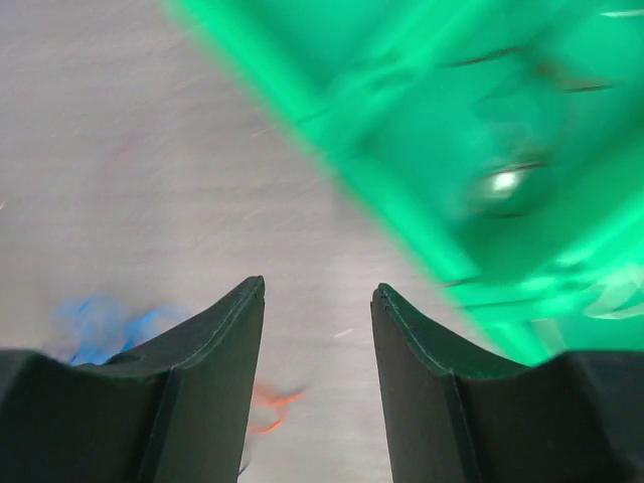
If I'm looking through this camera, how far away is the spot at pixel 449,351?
That's 8.1 centimetres.
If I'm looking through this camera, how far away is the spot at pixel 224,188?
That's 27.5 centimetres.
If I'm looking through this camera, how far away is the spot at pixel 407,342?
That's 8.8 centimetres.
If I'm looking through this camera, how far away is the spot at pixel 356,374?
That's 29.4 centimetres.
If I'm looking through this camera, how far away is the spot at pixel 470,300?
That's 20.5 centimetres.
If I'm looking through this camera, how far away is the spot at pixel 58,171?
That's 29.8 centimetres.
